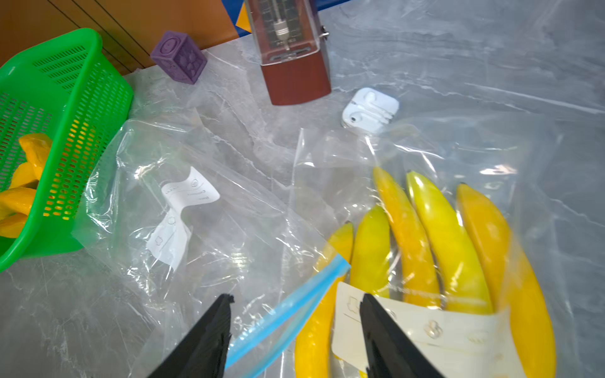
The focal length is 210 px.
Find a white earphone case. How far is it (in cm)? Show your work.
Pixel: (370, 109)
Edges: (349, 102), (389, 120)
Span in the image = sqrt((389 - 349)**2 + (120 - 102)**2) = 44 px
Physical span ~ 5.7 cm
Depth = focal length * physical span / span in the image = 210 * 5.7 / 44 = 27.2 cm
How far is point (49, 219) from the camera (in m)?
0.280
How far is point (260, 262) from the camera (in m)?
0.262
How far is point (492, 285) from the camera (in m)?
0.173
